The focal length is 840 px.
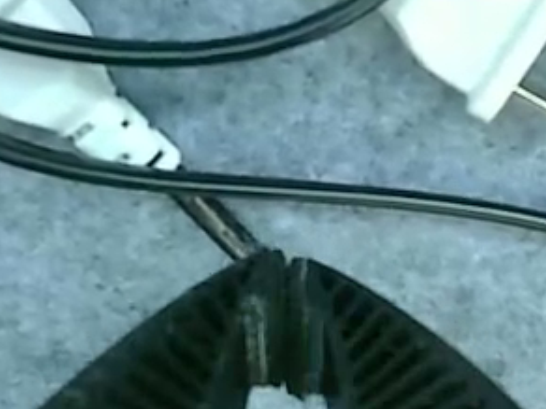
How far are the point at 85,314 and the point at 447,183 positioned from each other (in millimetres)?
72

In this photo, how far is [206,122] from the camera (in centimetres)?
13.9

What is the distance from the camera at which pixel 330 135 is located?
13.9 centimetres

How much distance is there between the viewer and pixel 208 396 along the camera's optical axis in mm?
102

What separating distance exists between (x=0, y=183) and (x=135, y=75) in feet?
0.109

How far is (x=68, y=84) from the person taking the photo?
0.421 ft

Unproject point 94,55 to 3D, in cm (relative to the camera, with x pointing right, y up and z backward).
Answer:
(-2.5, 2.1, -11.8)

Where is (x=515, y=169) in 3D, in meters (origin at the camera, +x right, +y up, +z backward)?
(0.041, 0.006, -0.139)

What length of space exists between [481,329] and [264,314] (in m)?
0.059

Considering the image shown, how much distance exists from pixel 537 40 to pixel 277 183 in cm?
4.9

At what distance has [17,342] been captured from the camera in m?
0.169

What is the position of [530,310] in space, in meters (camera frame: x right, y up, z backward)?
(0.047, -0.020, -0.155)

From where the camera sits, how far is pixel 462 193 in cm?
14.2

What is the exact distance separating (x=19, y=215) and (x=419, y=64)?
7.5 centimetres

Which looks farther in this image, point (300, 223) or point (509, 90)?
point (300, 223)

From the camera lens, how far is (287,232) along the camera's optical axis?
5.91 inches

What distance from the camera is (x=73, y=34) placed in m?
0.119

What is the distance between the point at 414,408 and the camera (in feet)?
0.321

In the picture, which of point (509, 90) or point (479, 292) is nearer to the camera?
point (509, 90)

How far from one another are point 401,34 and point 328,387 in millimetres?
50
